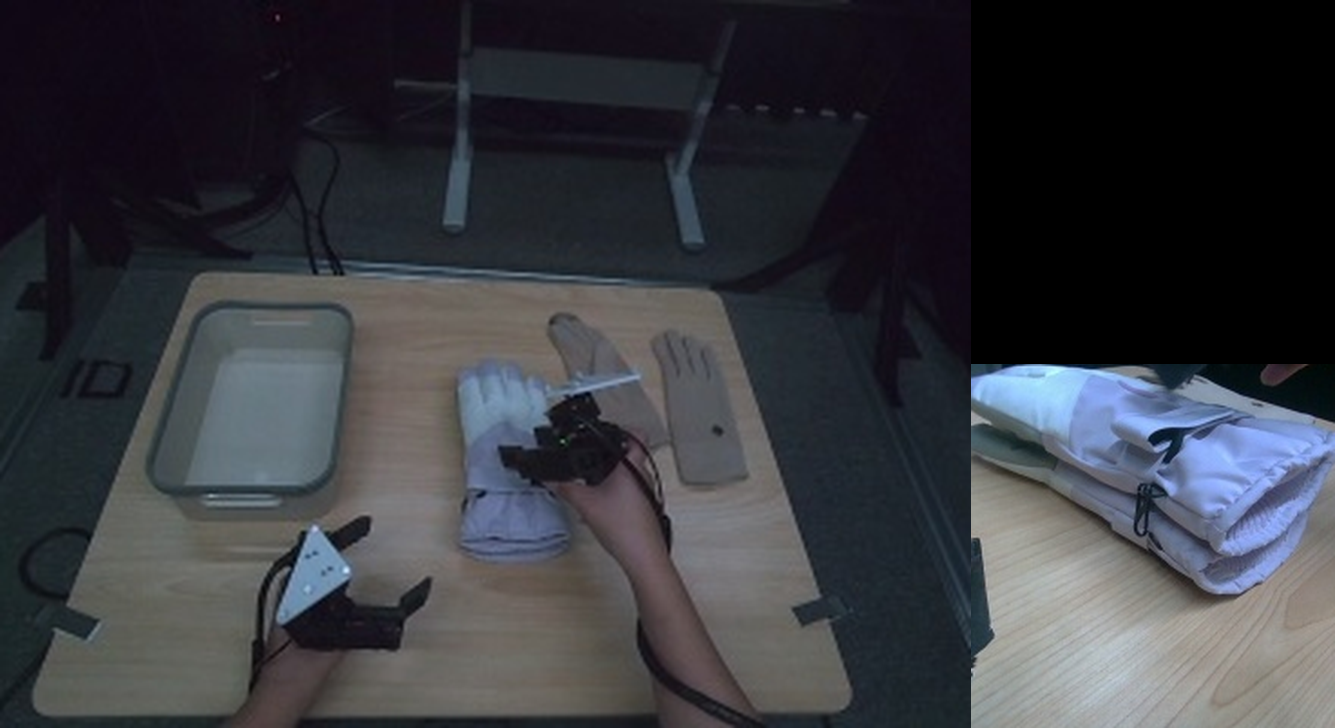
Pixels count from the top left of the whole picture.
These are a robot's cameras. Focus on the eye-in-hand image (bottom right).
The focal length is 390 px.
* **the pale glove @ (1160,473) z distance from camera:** 18.6 centimetres
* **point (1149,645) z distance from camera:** 16.8 centimetres
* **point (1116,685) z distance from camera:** 15.0 centimetres
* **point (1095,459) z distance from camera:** 21.1 centimetres
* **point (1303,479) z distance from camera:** 20.0 centimetres
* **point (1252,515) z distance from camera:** 18.3 centimetres
